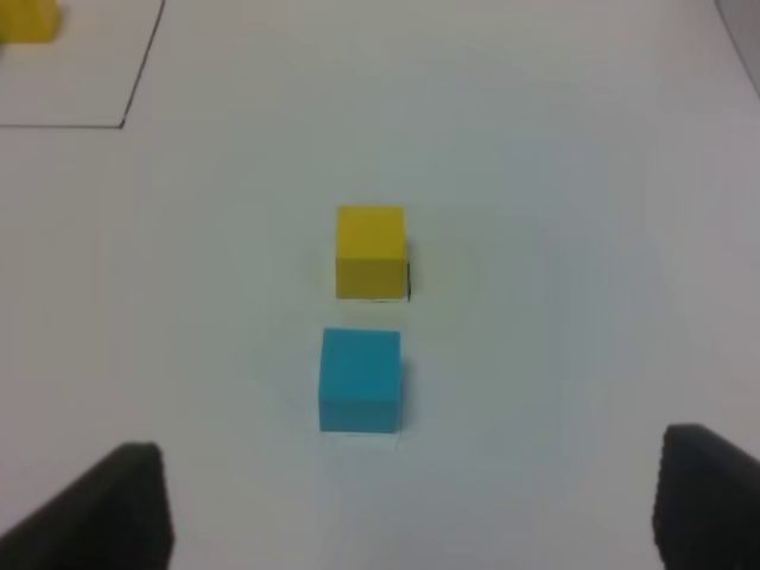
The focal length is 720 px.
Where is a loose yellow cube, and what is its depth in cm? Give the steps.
Location: (372, 252)
Edge pixels: (372, 207), (372, 299)
Size in the image = 299 - 207 = 92 px
Physical size ~ 4.6 cm
Depth = focal length * physical size / size in the image = 720 * 4.6 / 92 = 36.0 cm
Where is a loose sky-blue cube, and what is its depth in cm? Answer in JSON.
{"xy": [360, 380], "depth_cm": 29.9}
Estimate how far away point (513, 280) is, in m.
0.37
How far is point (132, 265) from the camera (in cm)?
37.1
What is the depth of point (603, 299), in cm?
36.9
